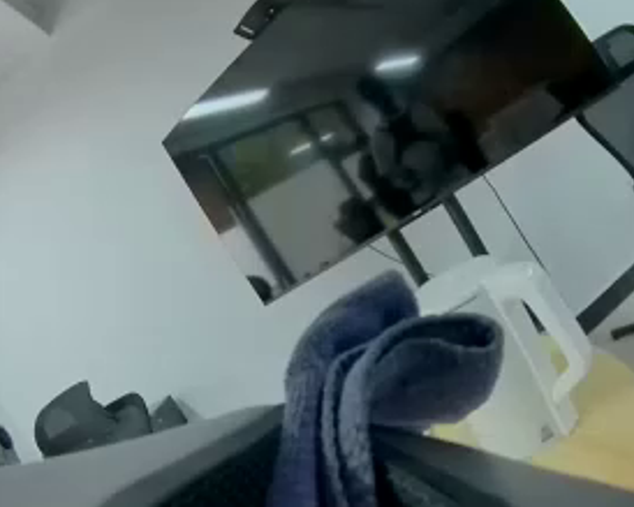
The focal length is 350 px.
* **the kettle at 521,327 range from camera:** 36 cm.
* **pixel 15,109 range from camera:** 143 cm.
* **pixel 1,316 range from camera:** 145 cm.
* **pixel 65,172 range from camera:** 144 cm.
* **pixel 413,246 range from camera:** 143 cm.
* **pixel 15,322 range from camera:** 145 cm.
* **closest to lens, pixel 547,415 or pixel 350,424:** Pixel 350,424.
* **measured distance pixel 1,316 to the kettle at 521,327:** 221 cm.
